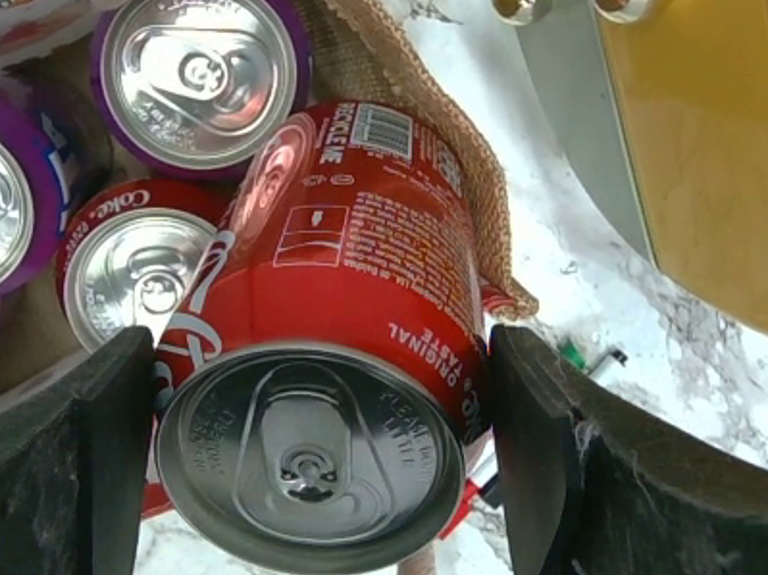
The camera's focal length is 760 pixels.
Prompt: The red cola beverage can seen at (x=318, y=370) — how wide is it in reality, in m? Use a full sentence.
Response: A gripper closing on the red cola beverage can seen at (x=318, y=370) needs an opening of about 0.056 metres.

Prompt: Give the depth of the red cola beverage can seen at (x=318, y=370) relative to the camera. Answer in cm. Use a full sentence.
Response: The estimated depth of the red cola beverage can seen at (x=318, y=370) from the camera is 12.1 centimetres.

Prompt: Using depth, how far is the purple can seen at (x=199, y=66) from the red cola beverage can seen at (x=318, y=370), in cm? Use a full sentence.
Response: The 3D distance between the purple can seen at (x=199, y=66) and the red cola beverage can seen at (x=318, y=370) comes to 12.1 centimetres.

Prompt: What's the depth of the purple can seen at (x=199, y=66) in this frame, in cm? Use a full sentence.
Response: The camera sees the purple can seen at (x=199, y=66) at a depth of 21.2 centimetres.

